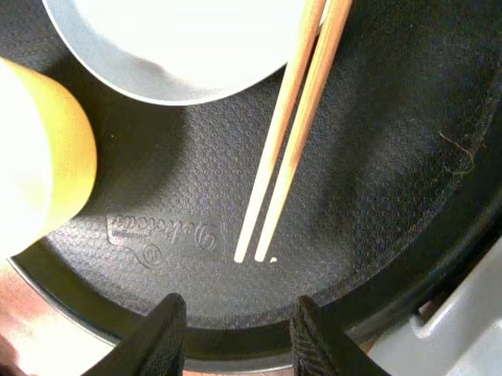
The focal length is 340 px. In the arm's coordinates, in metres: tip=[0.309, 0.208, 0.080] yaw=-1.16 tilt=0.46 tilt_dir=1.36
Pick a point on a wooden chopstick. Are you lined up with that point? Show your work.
Wooden chopstick: at (307, 27)
Going straight down, the gripper lands at: (300, 229)
Error right in the picture ≈ 0.003 m
Error up in the picture ≈ 0.092 m
Picture right, in the arm's axes = (cos(yaw), sin(yaw)) = (cos(-1.16), sin(-1.16)) = (0.399, -0.917)
Picture up, in the arm's axes = (-sin(yaw), cos(yaw)) = (0.917, 0.399)
Move = error right × picture right + error up × picture up = 0.003 × (0.399, -0.917) + 0.092 × (0.917, 0.399) = (0.086, 0.034) m
Target = tip + move = (0.309, 0.208) + (0.086, 0.034) = (0.395, 0.242) m
Length of the move = √(0.086² + 0.034²) = 0.092 m
Lined up (within 0.02 m)? 0.092 ≥ 0.02, so no
